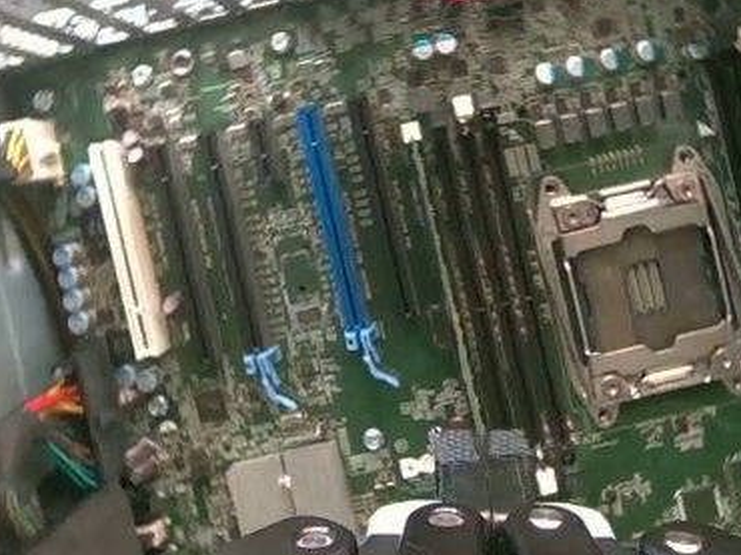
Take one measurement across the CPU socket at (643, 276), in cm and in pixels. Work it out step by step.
Physical size ≈ 8.4 cm
Edges: (622, 184), (669, 389)
Size in the image = √((669 - 622)² + (389 - 184)²) = 210 px
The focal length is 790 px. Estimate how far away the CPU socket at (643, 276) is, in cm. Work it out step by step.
Depth = focal length · physical size / size in the image = 790 · 8.4 / 210 = 31.6 cm
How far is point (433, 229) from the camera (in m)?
0.318
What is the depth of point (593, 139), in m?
0.320
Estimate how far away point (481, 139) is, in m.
0.316
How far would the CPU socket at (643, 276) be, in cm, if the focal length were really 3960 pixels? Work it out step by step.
Depth = focal length · physical size / size in the image = 3960 · 8.4 / 210 = 158.4 cm
